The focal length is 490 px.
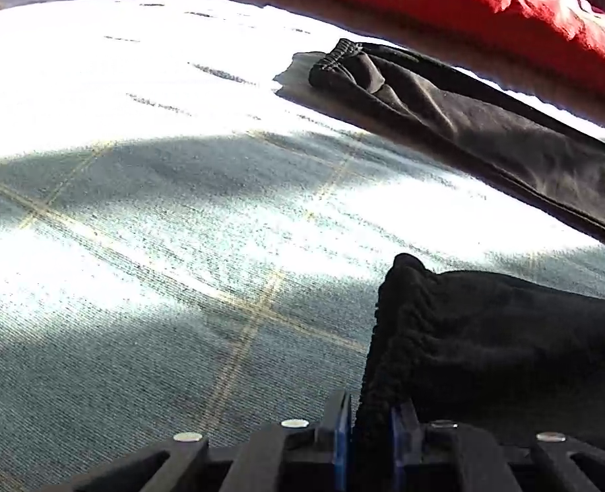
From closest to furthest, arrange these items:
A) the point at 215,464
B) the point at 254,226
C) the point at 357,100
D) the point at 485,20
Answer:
the point at 215,464 < the point at 254,226 < the point at 357,100 < the point at 485,20

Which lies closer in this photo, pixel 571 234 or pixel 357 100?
pixel 571 234

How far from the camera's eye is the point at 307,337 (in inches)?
9.88

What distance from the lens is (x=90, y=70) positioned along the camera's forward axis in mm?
411

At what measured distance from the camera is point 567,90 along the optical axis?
63.0 cm

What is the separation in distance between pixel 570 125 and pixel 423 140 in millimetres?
247

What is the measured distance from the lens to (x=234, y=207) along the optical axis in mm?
311

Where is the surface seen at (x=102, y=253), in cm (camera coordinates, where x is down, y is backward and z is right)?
(0.3, -26.5, -11.5)

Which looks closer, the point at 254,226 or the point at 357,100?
the point at 254,226

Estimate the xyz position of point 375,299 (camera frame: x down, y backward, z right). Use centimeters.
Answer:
(3.1, -27.9, 4.2)

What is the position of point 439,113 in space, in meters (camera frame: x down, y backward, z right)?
(-0.133, -0.462, 0.133)

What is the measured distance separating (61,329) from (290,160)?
0.662 feet

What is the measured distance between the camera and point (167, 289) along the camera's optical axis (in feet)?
0.84

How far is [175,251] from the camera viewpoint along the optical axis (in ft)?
0.91

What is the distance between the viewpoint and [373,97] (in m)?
0.43

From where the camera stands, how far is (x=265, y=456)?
0.08m

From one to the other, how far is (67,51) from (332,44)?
11.81 inches

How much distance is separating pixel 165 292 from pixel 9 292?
0.297 feet

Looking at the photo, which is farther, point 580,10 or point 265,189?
point 580,10

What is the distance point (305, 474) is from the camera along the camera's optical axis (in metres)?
0.09

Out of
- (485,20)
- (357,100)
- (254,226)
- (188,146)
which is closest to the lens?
(254,226)

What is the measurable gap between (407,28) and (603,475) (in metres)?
0.69

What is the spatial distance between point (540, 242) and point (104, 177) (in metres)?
0.32
